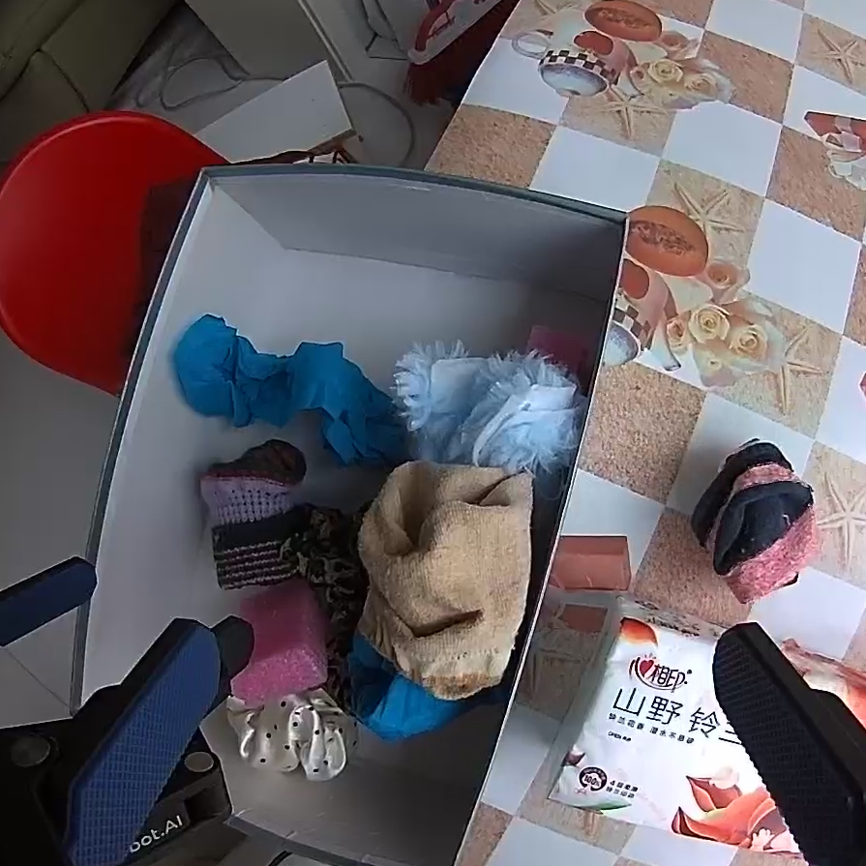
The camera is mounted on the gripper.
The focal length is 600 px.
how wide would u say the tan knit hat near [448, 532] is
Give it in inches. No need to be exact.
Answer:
2 in
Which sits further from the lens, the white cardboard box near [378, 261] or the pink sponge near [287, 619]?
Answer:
The white cardboard box
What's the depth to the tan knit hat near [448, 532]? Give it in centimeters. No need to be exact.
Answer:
18 cm
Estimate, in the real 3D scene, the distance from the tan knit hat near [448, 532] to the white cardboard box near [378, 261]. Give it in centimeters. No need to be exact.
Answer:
20 cm
